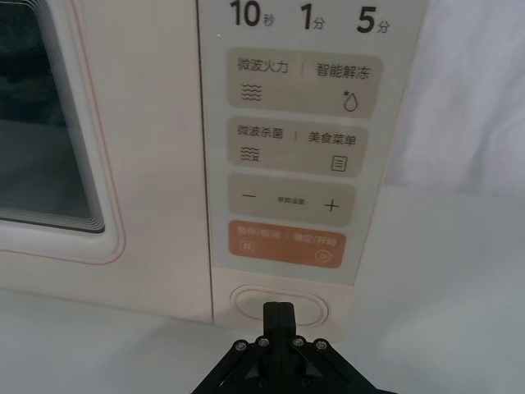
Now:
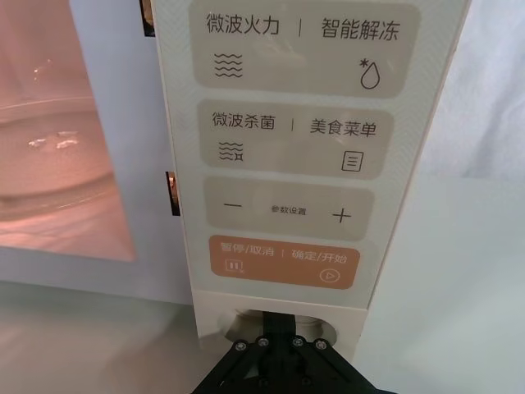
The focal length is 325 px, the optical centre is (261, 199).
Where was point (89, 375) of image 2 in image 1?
[120, 342]
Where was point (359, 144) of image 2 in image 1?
[344, 150]
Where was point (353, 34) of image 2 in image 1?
[338, 74]
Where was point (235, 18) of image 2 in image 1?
[258, 61]
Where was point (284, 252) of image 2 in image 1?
[287, 235]
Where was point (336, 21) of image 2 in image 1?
[327, 65]
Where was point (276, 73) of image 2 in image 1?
[284, 99]
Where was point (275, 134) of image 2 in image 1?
[283, 142]
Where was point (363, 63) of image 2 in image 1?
[345, 93]
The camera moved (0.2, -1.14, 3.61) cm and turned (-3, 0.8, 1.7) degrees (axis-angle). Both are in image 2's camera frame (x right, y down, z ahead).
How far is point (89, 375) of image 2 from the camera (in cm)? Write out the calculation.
In image 1: (120, 342)
Lens distortion: small
Corrected for the turn = (120, 342) rotated by (3, -0.8, -1.7) degrees = (122, 327)
Disparity in y = 327 − 375 = -48 px
Pixels from centre = 327 − 199 = 128 px
Depth = (focal length × move down − pixels from centre × move ahead) ÷ disparity = (325 × (-1.14) − 128 × 3.61) ÷ (-48) = (-370.5 − 462.08) ÷ (-48) = -832.58 ÷ (-48) = 17.3 cm
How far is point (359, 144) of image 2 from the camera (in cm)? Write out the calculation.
In image 1: (344, 150)
Lens distortion: small
Corrected for the turn = (344, 150) rotated by (3, -0.8, -1.7) degrees = (338, 130)
Disparity in x = 338 − 359 = -21 px
Pixels from centre = 338 − 261 = 77 px
Depth = (focal length × move right − pixels from centre × move ahead) ÷ disparity = (325 × 0.2 − 77 × 3.61) ÷ (-21) = (65 − 277.97) ÷ (-21) = -212.97 ÷ (-21) = 10.1 cm
